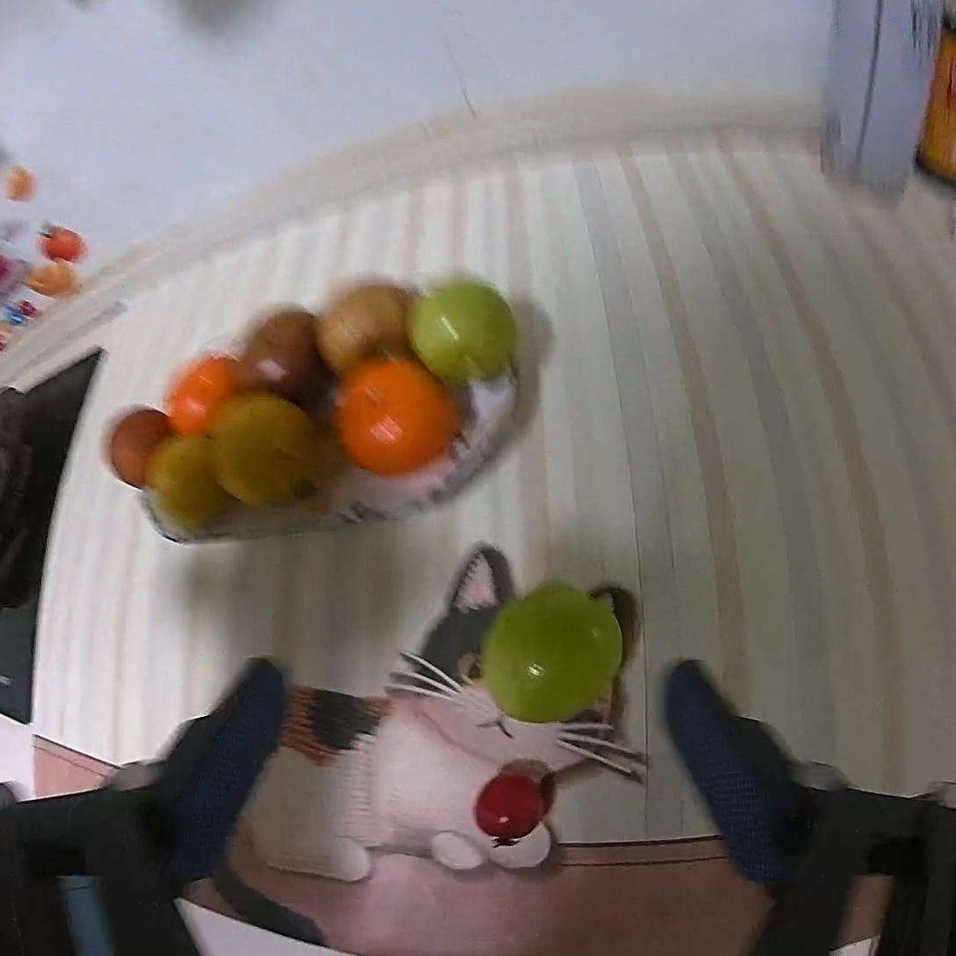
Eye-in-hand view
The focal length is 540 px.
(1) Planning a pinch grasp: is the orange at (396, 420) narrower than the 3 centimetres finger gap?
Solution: no
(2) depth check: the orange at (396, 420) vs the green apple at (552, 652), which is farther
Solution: That's the orange.
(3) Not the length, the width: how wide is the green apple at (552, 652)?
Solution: Around 6.0 centimetres, I'd say.
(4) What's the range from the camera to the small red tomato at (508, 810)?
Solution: It's about 21.2 centimetres away.
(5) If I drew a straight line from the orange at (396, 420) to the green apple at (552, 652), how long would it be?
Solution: ~13.2 centimetres
